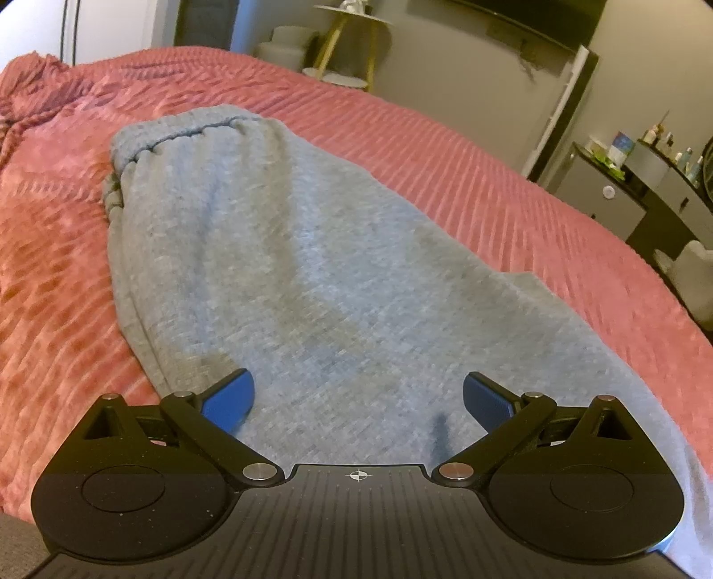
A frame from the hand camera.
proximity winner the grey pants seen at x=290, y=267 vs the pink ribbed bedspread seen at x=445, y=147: grey pants
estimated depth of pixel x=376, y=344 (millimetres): 170
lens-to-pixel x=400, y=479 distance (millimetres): 60
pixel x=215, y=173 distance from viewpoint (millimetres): 200
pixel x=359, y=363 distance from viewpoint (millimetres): 160
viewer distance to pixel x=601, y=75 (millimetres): 990
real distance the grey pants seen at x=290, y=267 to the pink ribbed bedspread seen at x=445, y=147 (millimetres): 370
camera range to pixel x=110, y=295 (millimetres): 158
